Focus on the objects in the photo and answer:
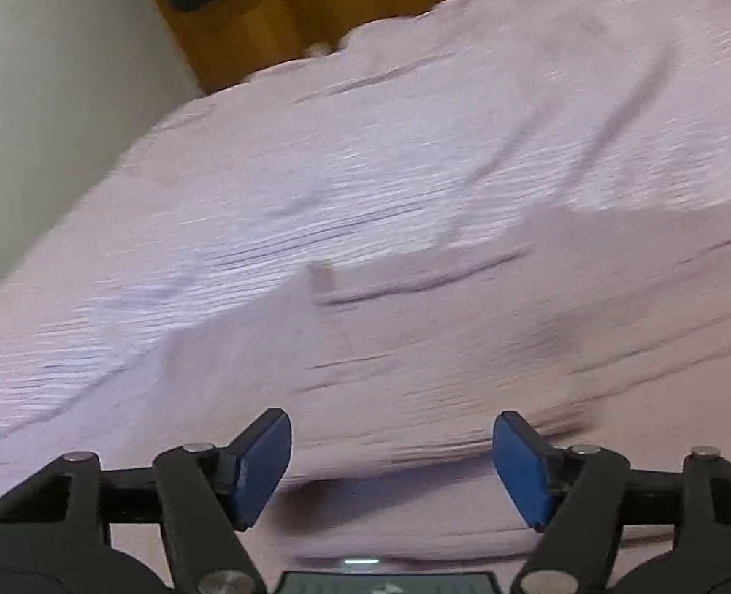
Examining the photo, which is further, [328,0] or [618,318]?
[328,0]

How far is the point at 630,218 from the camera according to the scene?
300mm

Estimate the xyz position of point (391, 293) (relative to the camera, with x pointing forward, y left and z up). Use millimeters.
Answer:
(357, -17, 2)

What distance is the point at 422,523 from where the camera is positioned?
0.18 metres

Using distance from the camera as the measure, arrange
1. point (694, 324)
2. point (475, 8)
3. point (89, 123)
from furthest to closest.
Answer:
point (89, 123)
point (475, 8)
point (694, 324)

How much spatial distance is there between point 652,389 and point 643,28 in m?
0.51

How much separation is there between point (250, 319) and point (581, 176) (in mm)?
266

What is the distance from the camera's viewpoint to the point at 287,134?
80.1 cm

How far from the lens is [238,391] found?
1.095 ft

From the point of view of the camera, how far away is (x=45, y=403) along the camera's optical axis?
0.43 meters

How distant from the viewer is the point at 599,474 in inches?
3.31

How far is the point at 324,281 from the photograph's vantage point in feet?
1.30

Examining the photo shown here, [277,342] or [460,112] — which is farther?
[460,112]

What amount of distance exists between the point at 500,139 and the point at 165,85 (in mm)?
3044

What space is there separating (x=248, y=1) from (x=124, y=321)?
290.6 cm

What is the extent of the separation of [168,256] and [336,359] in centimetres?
34.0

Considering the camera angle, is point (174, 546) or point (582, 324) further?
point (582, 324)

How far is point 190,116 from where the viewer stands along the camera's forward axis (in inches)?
52.13

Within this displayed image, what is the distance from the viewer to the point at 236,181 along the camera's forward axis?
707mm

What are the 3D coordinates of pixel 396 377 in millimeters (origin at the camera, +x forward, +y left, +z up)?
(279, -16, -41)

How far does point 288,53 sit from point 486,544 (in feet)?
10.32

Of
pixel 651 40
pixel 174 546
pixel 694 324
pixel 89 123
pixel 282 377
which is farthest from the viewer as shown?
pixel 89 123

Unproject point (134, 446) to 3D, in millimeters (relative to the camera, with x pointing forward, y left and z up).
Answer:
(329, 154, -98)
